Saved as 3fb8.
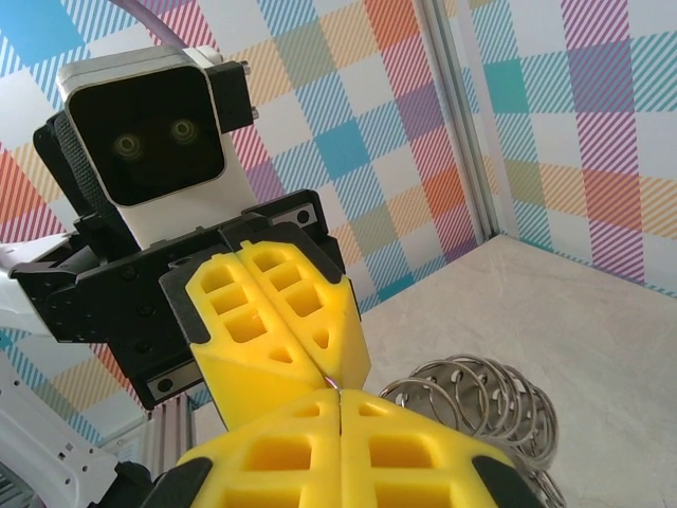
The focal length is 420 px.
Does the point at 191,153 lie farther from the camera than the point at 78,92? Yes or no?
yes
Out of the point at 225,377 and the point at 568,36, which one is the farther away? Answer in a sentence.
Of the two, the point at 225,377 and the point at 568,36, the farther is the point at 568,36.
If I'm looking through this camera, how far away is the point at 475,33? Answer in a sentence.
In camera coordinates, the point at 475,33 has a depth of 0.70 m.
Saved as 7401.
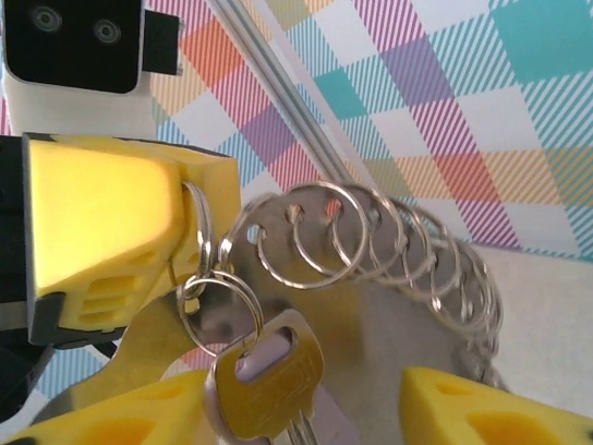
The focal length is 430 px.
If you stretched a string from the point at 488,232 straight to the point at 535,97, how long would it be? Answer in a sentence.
The direct distance between the point at 488,232 and the point at 535,97 works out to 0.27 m.
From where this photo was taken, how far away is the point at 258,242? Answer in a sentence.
The camera's distance to the point at 258,242 comes out to 0.09 m.
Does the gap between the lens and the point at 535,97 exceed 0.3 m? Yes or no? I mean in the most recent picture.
yes
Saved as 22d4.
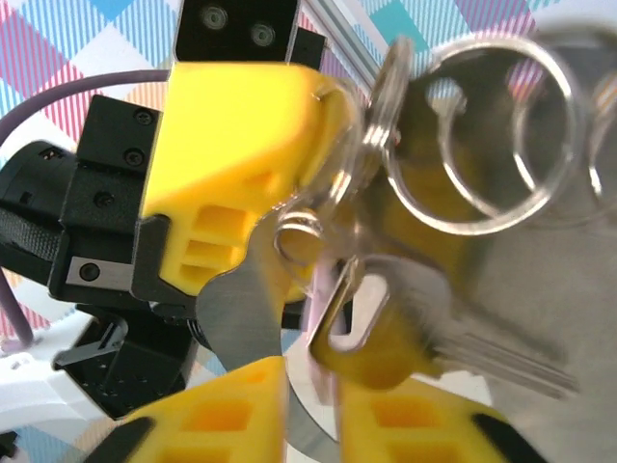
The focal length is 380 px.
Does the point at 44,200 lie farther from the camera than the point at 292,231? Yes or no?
yes
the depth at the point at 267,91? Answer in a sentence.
By my estimate, the point at 267,91 is 0.06 m from the camera.
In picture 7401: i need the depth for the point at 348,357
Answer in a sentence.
Along the camera's viewing axis, the point at 348,357 is 0.10 m out.
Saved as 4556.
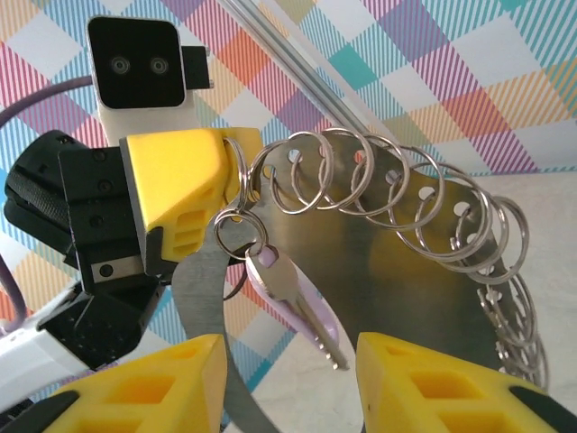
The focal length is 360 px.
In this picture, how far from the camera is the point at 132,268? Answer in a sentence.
The photo places the point at 132,268 at a depth of 0.17 m.
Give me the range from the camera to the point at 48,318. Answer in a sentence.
The distance from the camera to the point at 48,318 is 0.27 m.
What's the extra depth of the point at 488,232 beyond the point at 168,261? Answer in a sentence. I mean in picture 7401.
The difference in camera distance, the point at 488,232 minus the point at 168,261, is 0.59 m.
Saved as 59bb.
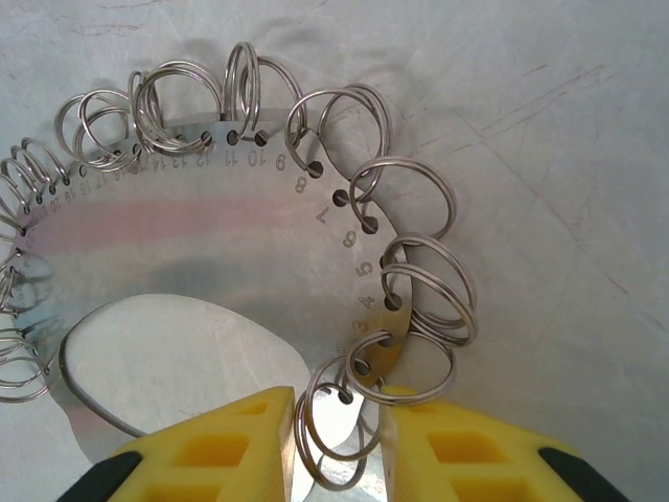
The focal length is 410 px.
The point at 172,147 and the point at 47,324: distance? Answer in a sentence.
As the crow flies, the point at 172,147 to the point at 47,324 is 0.10 m.
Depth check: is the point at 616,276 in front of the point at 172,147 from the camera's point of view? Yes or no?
yes
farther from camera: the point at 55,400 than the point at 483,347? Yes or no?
yes
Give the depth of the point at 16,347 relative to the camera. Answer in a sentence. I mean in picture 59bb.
The z-distance from the camera to the point at 16,347 is 0.18 m.
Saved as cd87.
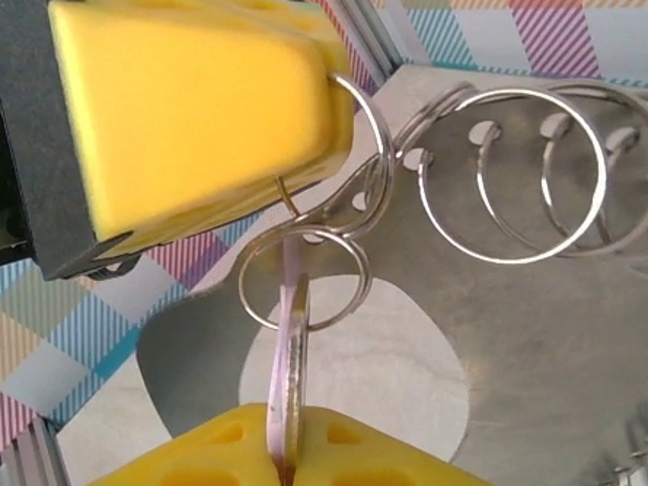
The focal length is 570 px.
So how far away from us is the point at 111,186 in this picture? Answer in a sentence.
The distance from the camera to the point at 111,186 is 0.08 m.
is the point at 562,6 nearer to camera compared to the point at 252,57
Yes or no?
no
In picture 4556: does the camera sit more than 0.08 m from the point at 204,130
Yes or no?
yes
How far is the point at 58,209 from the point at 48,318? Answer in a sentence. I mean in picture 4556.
The segment joining the point at 58,209 and the point at 48,318 has a length of 0.10 m.
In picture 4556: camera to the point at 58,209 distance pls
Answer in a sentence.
In camera coordinates, the point at 58,209 has a depth of 0.22 m.
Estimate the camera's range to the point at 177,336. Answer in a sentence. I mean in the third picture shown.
Measured from the camera, the point at 177,336 is 0.22 m away.
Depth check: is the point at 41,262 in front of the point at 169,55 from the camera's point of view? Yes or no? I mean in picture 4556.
no
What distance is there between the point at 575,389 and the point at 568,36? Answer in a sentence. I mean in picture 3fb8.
The distance of the point at 575,389 from the point at 568,36 is about 0.46 m.
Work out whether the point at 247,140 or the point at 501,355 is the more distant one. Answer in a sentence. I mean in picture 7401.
Ranking the point at 247,140 and the point at 501,355 by depth, the farther comes out as the point at 247,140.
